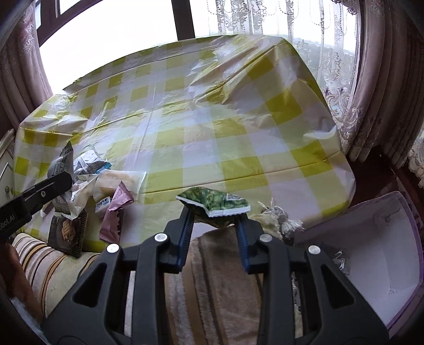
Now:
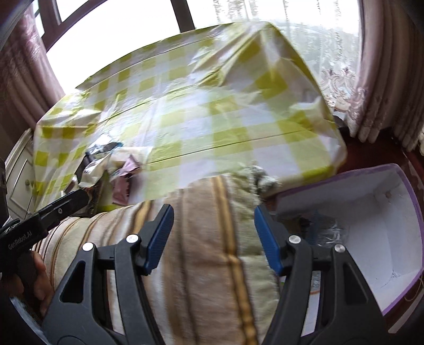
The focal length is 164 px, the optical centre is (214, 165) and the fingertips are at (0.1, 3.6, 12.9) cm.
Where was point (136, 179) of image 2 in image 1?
[128, 214]
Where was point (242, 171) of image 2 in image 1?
[265, 214]
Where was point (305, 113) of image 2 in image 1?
[320, 143]
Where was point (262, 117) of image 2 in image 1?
[274, 145]
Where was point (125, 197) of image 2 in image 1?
[116, 235]
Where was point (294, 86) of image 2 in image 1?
[309, 112]
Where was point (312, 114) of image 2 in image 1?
[328, 145]
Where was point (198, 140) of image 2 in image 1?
[203, 169]
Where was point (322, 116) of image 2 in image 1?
[338, 148]
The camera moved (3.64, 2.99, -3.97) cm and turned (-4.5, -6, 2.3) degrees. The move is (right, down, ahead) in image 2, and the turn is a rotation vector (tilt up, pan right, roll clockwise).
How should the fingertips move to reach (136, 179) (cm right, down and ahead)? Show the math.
In image 1: (128, 214)
Lens distortion: too large to triangulate
Estimated depth: about 25.2 cm
Right of the camera: about -13.1 cm
Down from the camera: about 2.4 cm
From the fingertips = (right, down, depth) - fingertips = (-13.1, 2.4, 25.2) - (0.1, 3.6, 12.9) = (-13.2, -1.2, 12.3) cm
Between the fingers? no
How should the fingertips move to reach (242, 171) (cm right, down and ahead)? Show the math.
In image 1: (265, 214)
Lens distortion: small
With the camera's turn undone = (265, 214) rotated by (4.5, 6, -2.3) degrees = (285, 199)
Shift in x = 285 - 242 = 43 px
Pixels from centre = 285 - 214 = 71 px
Depth = (focal length * move right - pixels from centre * move ahead) / shift = (164 * 3.64 - 71 * (-3.97)) / 43 = (596.96 - (-281.87)) / 43 = 878.83 / 43 = 20.4 cm
Right of the camera = (x - centre x) * depth / focal length = (242 - 214) * 20.4 / 164 = 3.5 cm
Down from the camera = (y - centre y) * depth / focal length = (171 - 165) * 20.4 / 164 = 0.7 cm
From the fingertips = (right, down, depth) - fingertips = (3.5, 0.7, 20.4) - (0.1, 3.6, 12.9) = (3.4, -2.9, 7.5) cm
Between the fingers? no
